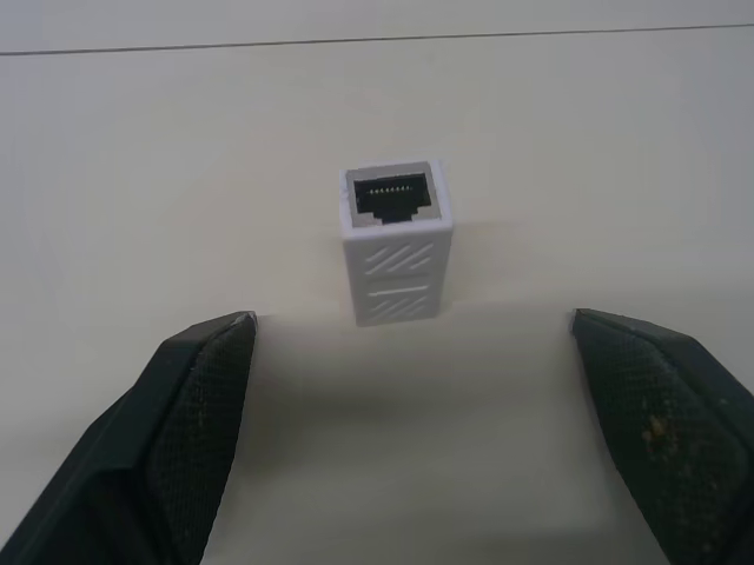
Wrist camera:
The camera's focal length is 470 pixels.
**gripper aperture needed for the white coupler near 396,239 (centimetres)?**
2.0 cm.

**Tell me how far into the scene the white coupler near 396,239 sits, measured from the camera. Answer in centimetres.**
8.6 cm.

